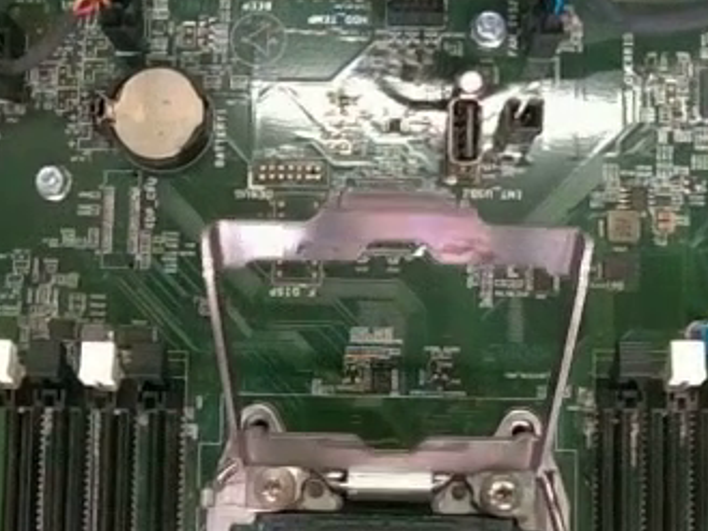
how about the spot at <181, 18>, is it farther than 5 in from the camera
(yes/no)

yes

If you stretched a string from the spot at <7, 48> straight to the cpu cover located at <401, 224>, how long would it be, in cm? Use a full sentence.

The cpu cover located at <401, 224> lies at a distance from the spot at <7, 48> of about 9.1 cm.

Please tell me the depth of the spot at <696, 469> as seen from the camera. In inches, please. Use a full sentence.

Relative to the camera, the spot at <696, 469> sits at a depth of 6.8 in.

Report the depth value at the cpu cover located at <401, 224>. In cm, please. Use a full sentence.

The distance between the lens and the cpu cover located at <401, 224> is 18.5 cm.

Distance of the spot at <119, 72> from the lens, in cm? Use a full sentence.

The distance from the camera to the spot at <119, 72> is 19.3 cm.

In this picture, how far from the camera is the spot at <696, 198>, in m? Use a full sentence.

The z-distance from the camera to the spot at <696, 198> is 0.184 m.

